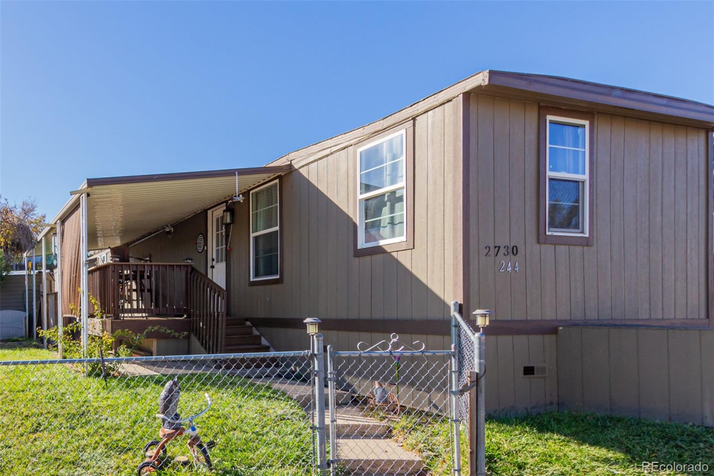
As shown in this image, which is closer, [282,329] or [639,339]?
[639,339]

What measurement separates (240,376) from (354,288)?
5.41 ft

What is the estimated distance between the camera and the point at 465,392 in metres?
3.90

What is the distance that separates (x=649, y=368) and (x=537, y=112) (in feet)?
8.49

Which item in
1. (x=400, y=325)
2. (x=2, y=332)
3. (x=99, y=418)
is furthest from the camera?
(x=2, y=332)

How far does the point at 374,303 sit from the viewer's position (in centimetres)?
648

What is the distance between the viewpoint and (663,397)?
5070mm

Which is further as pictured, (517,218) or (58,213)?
(58,213)

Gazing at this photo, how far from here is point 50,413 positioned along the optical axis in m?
5.08

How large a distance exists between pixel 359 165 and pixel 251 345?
10.6 feet

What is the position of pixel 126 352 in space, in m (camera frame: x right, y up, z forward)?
(-3.03, -1.50, 7.77)

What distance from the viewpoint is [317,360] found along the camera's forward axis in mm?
3529

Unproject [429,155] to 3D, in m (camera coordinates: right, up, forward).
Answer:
(0.72, 0.82, 5.88)

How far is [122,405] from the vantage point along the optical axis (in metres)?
5.39

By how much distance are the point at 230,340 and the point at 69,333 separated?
284 cm

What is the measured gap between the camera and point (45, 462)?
404 centimetres

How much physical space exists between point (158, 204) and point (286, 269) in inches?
100

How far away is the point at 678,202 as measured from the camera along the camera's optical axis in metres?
6.59

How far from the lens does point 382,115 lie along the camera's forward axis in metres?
6.58

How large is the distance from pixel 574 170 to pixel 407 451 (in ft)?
10.9

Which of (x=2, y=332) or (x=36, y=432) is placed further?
(x=2, y=332)

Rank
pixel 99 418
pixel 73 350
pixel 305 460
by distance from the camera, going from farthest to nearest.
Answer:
pixel 73 350 → pixel 99 418 → pixel 305 460

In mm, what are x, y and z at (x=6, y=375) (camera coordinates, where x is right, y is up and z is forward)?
(-3980, -1560, 6727)
